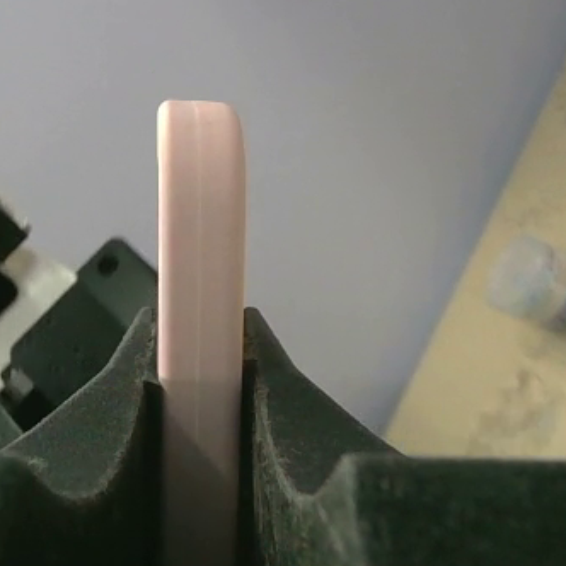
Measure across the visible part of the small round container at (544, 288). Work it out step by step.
Actual size: about 5.2 cm
Edge pixels: (530, 319), (560, 250)
Size in pixels = sqrt((560 - 530)^2 + (319 - 250)^2) = 75 px
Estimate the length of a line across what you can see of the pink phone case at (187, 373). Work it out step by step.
Actual size: about 1.1 cm
Edge pixels: (158, 373), (240, 373)
Size in pixels = 240 - 158 = 82 px
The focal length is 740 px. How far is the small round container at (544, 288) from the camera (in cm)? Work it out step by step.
Depth = focal length * actual size / size in pixels = 740 * 5.2 / 75 = 51.3 cm
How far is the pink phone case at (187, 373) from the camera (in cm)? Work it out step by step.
Depth = focal length * actual size / size in pixels = 740 * 1.1 / 82 = 9.9 cm
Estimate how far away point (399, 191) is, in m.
0.75
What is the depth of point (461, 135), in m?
0.74
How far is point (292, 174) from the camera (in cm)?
74.4
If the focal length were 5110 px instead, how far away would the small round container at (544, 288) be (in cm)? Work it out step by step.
Depth = focal length * actual size / size in pixels = 5110 * 5.2 / 75 = 354.3 cm
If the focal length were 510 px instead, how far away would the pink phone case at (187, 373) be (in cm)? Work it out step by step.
Depth = focal length * actual size / size in pixels = 510 * 1.1 / 82 = 6.8 cm
